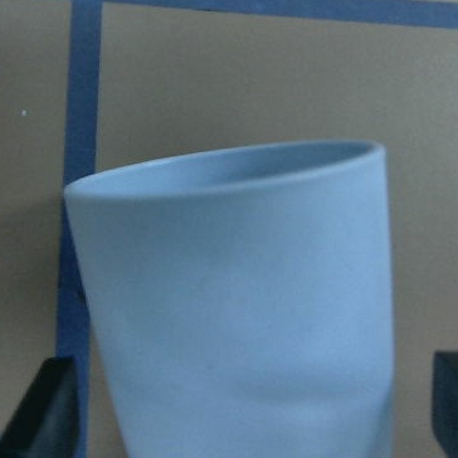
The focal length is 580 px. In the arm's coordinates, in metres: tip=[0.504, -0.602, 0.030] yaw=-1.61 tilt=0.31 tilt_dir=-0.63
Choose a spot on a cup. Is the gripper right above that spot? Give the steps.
Cup: at (237, 296)
Going straight down, the gripper lands at: (251, 368)
Offset right in the picture ≈ -0.006 m
Offset up in the picture ≈ 0.020 m
Picture right, in the arm's axes = (cos(yaw), sin(yaw)) = (cos(-1.61), sin(-1.61)) = (-0.039, -0.999)
Picture up, in the arm's axes = (-sin(yaw), cos(yaw)) = (0.999, -0.039)
Move = offset right · picture right + offset up · picture up = -0.006 · (-0.039, -0.999) + 0.020 · (0.999, -0.039) = (0.020, 0.005) m
Target = tip + move = (0.504, -0.602) + (0.020, 0.005) = (0.524, -0.597) m
Length of the move = √(0.020² + 0.005²) = 0.021 m
Lined up (within 0.02 m)? 0.021 ≥ 0.02, so no
